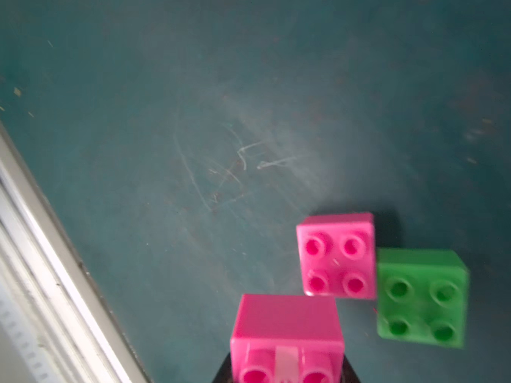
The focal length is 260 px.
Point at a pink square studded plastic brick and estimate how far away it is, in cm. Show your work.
Pixel: (286, 342)
Edge pixels: (232, 362), (341, 365)
Apparent span = √((341 − 232)² + (365 − 362)²) = 109 px
True span ≈ 3.2 cm
Depth = focal length × true span ÷ apparent span = 260 × 3.2 ÷ 109 = 7.6 cm
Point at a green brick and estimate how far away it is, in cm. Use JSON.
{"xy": [423, 279], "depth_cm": 10.2}
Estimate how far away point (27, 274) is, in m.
0.23
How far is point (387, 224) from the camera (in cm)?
12.1
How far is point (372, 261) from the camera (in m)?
0.11
